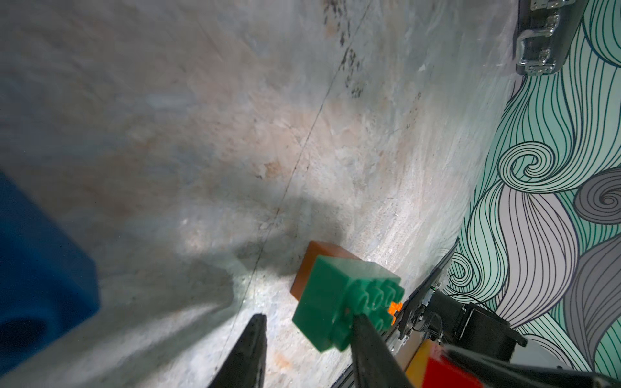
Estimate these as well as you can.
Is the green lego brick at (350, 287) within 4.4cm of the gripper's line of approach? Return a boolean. true
